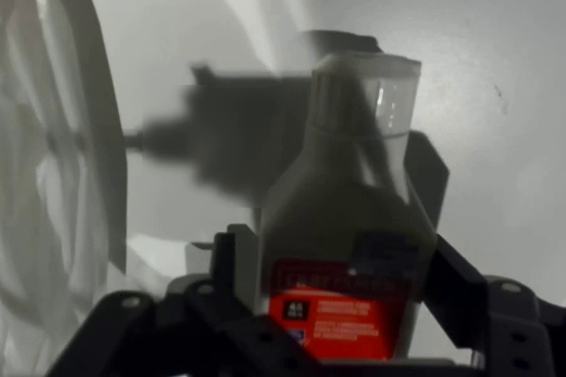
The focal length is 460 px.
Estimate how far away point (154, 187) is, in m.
0.18
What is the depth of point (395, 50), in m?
0.16
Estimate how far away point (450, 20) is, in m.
0.15
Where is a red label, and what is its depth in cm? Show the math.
Pixel: (337, 308)
Edge pixels: (269, 306), (402, 315)
Span in the image = sqrt((402 - 269)^2 + (315 - 306)^2) = 133 px
Physical span: about 4.2 cm
Depth = focal length * physical span / span in the image = 460 * 4.2 / 133 = 14.5 cm
